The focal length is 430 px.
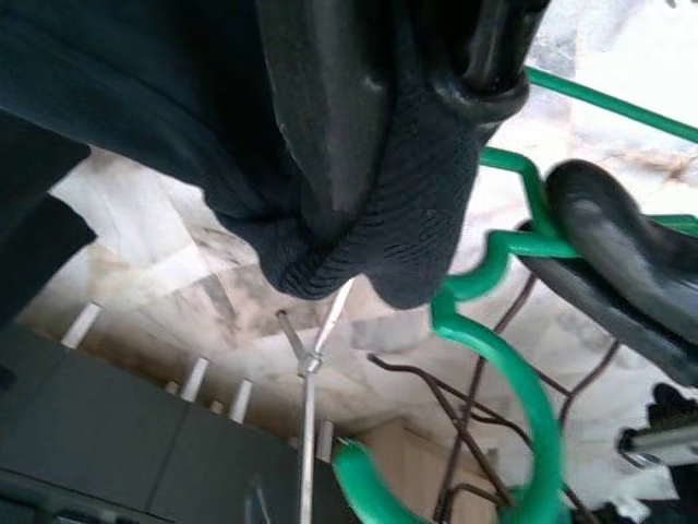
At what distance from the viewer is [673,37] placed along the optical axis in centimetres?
76.6

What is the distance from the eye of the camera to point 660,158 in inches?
35.85

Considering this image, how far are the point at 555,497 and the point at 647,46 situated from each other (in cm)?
94.9

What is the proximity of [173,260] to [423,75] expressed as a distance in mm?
1214

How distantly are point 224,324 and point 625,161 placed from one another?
114.6 cm

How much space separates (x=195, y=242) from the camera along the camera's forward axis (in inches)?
44.59

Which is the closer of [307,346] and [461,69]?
[461,69]

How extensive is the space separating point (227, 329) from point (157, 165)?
1.29m

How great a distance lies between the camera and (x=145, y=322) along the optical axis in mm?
1375

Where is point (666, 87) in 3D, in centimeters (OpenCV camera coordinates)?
(60.4, -34.5, 81.6)

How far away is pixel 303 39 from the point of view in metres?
0.07

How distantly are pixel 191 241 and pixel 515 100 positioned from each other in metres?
1.15

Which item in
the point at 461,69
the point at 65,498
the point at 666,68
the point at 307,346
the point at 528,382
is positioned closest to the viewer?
the point at 461,69

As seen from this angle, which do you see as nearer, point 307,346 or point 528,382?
point 528,382

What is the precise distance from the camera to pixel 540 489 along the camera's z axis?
0.10 meters

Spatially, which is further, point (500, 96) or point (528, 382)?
point (528, 382)

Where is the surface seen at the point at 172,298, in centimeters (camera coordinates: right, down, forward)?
(-52.2, 8.5, 128.8)

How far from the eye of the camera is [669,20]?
74.9cm

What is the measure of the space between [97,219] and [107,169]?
0.544 feet

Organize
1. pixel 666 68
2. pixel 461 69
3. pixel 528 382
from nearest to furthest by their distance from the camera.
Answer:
pixel 461 69, pixel 528 382, pixel 666 68

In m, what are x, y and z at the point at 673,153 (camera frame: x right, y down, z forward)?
(0.685, -0.245, 0.906)

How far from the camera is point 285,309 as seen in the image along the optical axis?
1285 mm

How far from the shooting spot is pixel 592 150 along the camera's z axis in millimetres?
910
